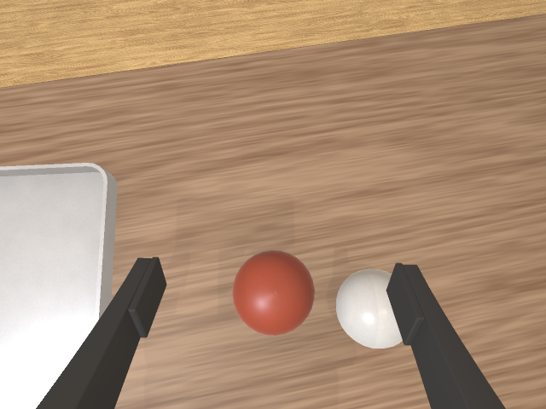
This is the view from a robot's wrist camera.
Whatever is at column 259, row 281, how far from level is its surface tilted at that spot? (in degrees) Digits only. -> 24
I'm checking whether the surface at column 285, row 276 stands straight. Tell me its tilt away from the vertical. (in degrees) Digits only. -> 65
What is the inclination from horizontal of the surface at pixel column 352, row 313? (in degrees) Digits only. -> 51
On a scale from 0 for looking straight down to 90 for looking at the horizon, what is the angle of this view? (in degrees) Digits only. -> 13
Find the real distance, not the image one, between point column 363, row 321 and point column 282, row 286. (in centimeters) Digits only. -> 4
